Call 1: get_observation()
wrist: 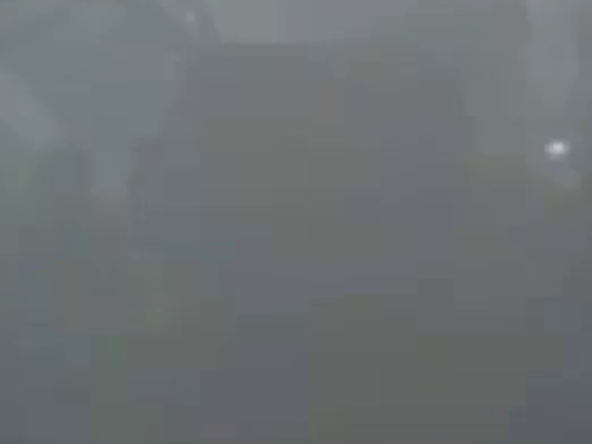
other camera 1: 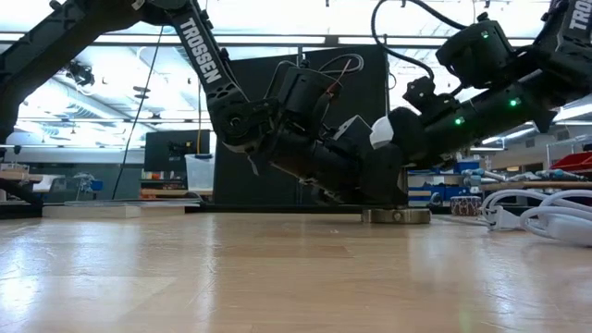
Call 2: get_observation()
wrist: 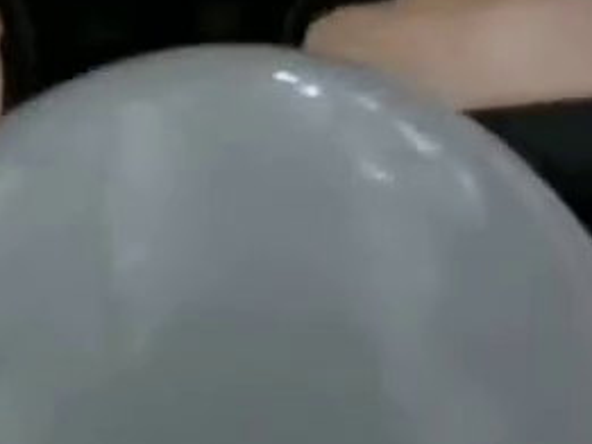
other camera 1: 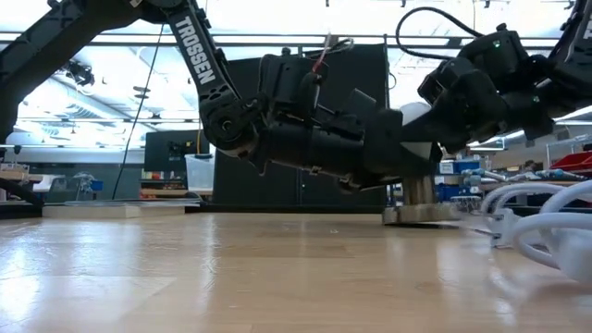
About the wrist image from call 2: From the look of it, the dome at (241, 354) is 5.7 cm from the camera.
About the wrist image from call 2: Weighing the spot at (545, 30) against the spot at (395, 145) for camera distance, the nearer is the spot at (395, 145).
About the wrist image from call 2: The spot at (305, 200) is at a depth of 6.3 cm.
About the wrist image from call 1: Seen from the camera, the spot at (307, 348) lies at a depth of 4.9 cm.
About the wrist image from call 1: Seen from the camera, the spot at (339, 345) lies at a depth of 5.0 cm.
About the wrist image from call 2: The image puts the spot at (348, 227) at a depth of 6.3 cm.
